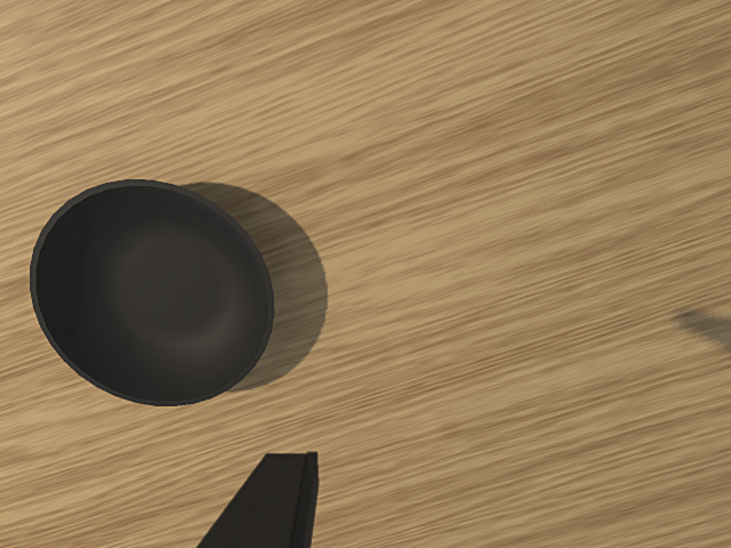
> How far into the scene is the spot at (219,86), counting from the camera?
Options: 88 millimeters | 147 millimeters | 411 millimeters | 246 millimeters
246 millimeters
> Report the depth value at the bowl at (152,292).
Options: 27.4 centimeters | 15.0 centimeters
27.4 centimeters
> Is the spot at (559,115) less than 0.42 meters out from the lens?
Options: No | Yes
Yes
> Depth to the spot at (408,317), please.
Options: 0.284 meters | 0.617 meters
0.284 meters
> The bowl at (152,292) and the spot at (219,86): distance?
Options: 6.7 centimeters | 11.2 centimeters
11.2 centimeters
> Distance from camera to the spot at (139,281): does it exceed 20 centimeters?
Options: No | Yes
Yes
